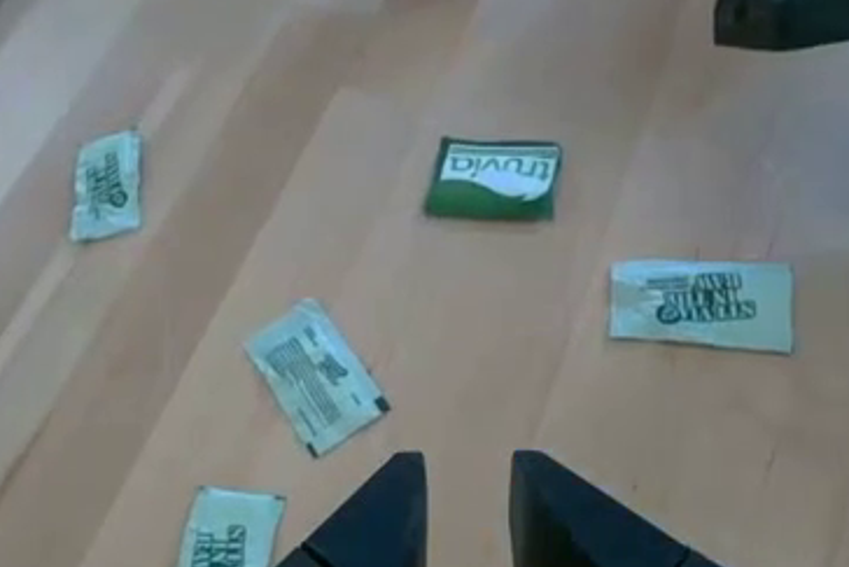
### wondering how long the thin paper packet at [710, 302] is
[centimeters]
~6.2 cm

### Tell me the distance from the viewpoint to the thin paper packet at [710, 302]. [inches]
~10.8 in

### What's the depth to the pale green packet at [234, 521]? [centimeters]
~27.4 cm

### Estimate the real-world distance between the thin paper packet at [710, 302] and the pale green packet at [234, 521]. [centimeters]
~19.1 cm

